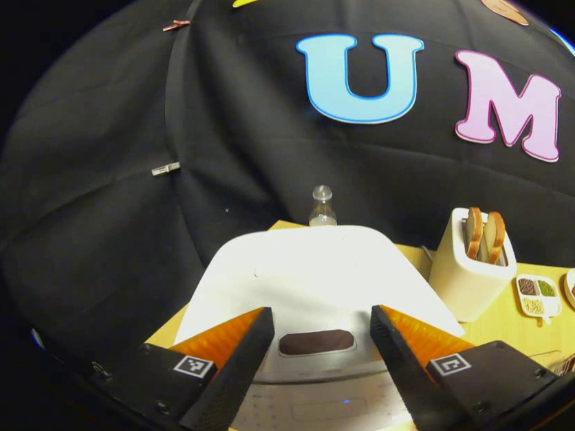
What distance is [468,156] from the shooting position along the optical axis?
388 mm

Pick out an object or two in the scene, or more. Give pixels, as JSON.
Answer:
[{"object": "dark button", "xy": [316, 342]}, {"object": "small bottle", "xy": [322, 206]}]

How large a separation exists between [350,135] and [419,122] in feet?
0.60

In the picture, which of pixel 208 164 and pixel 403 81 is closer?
pixel 403 81

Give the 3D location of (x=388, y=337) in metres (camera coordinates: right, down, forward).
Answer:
(0.058, 0.084, 0.103)

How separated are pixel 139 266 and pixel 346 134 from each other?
84.3 centimetres

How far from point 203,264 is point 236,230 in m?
0.25

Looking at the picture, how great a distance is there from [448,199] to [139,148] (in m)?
0.95

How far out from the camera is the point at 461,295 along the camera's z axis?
25.0 cm

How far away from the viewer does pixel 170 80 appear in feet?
1.80

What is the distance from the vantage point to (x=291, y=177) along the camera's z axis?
2.007 feet

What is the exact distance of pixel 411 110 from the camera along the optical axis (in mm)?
410

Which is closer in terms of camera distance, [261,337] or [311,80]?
[261,337]

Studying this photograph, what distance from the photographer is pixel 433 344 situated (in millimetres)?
77

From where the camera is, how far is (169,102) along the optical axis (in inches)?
23.39

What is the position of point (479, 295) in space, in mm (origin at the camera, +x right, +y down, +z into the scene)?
(298, 146, 227)

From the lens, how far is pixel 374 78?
41.1 centimetres

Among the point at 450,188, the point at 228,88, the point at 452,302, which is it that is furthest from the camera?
the point at 228,88
